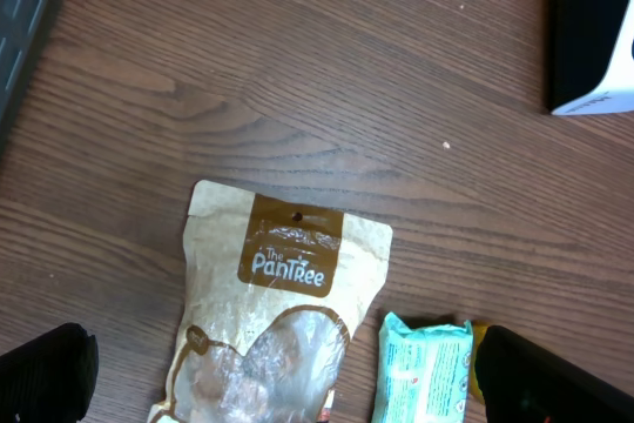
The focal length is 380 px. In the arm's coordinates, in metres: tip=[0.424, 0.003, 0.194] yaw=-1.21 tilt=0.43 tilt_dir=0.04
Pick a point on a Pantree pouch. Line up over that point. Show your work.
Pantree pouch: at (288, 260)
Where the gripper would land: (237, 248)
Error right in the picture ≈ 0.035 m
Error up in the picture ≈ -0.008 m
Picture right, in the arm's axes = (cos(yaw), sin(yaw)) = (cos(-1.21), sin(-1.21)) = (0.353, -0.936)
Picture up, in the arm's axes = (-sin(yaw), cos(yaw)) = (0.936, 0.353)
Move = error right × picture right + error up × picture up = 0.035 × (0.353, -0.936) + (-0.008) × (0.936, 0.353) = (0.005, -0.036) m
Target = tip + move = (0.424, 0.003) + (0.005, -0.036) = (0.429, -0.033) m
Distance to move = √(0.005² + (-0.036)²) = 0.036 m
Lined up before the move (within 0.02 m)? 0.036 ≥ 0.02, so no
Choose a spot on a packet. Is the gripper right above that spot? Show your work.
Packet: at (426, 354)
Where the gripper would land: (237, 248)
Error right in the picture ≈ 0.144 m
Error up in the picture ≈ -0.082 m
Picture right, in the arm's axes = (cos(yaw), sin(yaw)) = (cos(-1.21), sin(-1.21)) = (0.353, -0.936)
Picture up, in the arm's axes = (-sin(yaw), cos(yaw)) = (0.936, 0.353)
Move = error right × picture right + error up × picture up = 0.144 × (0.353, -0.936) + (-0.082) × (0.936, 0.353) = (-0.026, -0.164) m
Target = tip + move = (0.424, 0.003) + (-0.026, -0.164) = (0.398, -0.161) m
Distance to move = √((-0.026)² + (-0.164)²) = 0.166 m
Lined up (within 0.02 m)? 0.166 ≥ 0.02, so no
